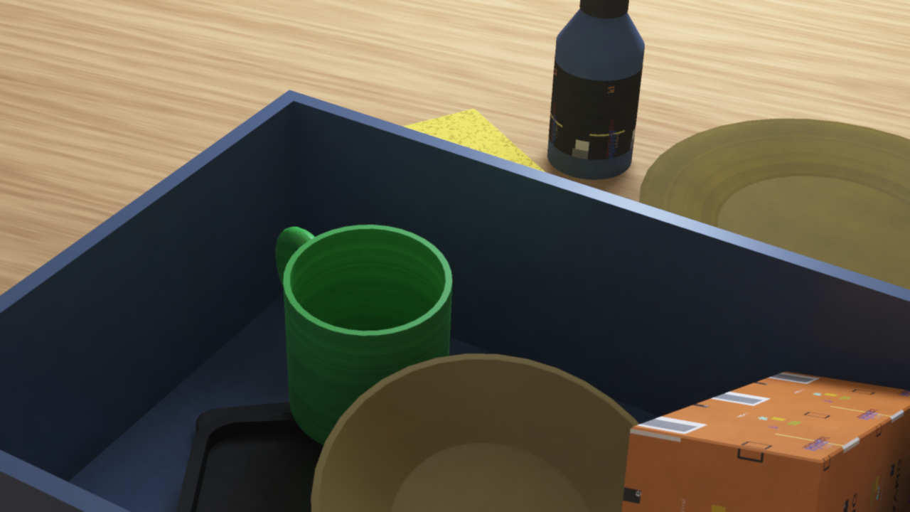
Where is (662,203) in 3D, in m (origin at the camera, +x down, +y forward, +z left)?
(-0.032, 0.935, -0.126)

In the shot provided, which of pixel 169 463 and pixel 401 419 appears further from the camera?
pixel 169 463

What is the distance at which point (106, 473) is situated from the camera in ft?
2.441

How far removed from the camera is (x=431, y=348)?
70.1cm

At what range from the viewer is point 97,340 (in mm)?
723

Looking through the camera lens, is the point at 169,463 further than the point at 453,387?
Yes

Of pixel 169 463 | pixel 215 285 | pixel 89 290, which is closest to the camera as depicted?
pixel 89 290

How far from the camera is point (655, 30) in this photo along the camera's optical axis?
1.159m

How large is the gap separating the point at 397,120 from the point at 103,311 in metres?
0.360

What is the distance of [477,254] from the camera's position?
2.623ft

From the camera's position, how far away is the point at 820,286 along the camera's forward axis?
70.2 cm

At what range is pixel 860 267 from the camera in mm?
906

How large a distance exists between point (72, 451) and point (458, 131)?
1.090 feet

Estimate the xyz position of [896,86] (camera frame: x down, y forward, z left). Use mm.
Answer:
(-121, 1099, -316)

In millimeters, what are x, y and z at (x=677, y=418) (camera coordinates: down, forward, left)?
(59, 557, -81)

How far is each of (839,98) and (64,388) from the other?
61.0cm

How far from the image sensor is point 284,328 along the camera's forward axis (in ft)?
2.761

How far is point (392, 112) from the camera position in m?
1.045

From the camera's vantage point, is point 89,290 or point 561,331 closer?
point 89,290

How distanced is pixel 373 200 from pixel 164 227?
0.407ft

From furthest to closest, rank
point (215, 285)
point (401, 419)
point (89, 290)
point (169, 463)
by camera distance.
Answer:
1. point (215, 285)
2. point (169, 463)
3. point (89, 290)
4. point (401, 419)

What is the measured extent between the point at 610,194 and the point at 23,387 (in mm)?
289

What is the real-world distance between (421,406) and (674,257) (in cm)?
15.8
